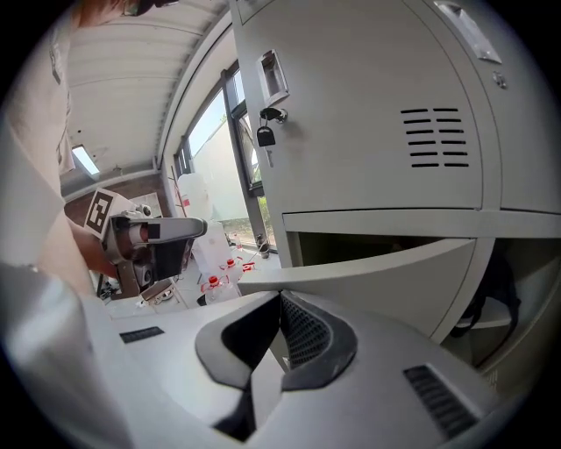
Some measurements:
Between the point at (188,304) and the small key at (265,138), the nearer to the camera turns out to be the small key at (265,138).
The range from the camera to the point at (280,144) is 17.2 centimeters.
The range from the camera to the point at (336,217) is 16.0 centimeters.
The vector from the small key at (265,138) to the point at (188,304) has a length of 186.8 centimeters.
